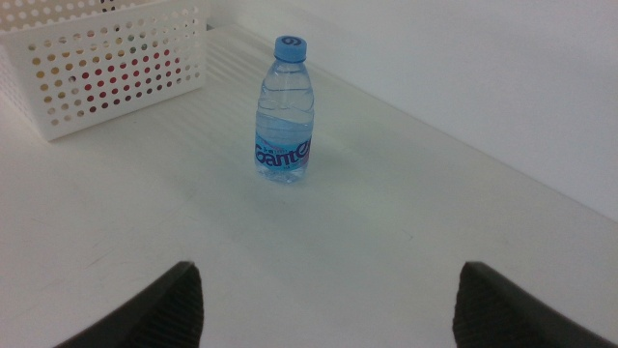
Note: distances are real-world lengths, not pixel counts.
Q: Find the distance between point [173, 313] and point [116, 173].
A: Around 18 inches
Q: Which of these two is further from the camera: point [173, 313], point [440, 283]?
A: Point [440, 283]
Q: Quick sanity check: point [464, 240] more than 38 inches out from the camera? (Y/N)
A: N
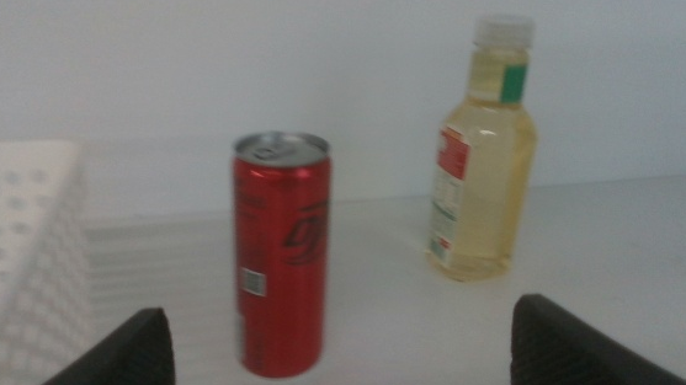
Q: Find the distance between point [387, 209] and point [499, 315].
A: Around 8 inches
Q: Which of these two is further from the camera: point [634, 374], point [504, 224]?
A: Point [504, 224]
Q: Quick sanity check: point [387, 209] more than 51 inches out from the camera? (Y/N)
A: N
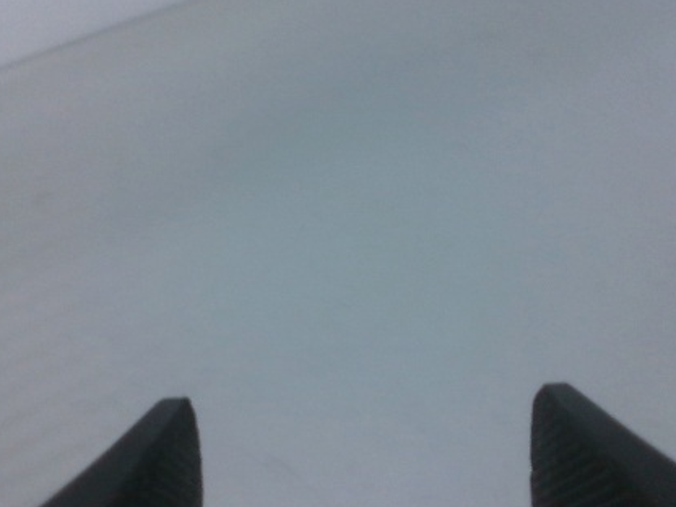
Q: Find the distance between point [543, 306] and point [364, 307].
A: Around 4 inches
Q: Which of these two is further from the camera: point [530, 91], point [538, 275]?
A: Point [530, 91]
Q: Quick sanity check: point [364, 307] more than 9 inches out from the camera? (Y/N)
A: Y
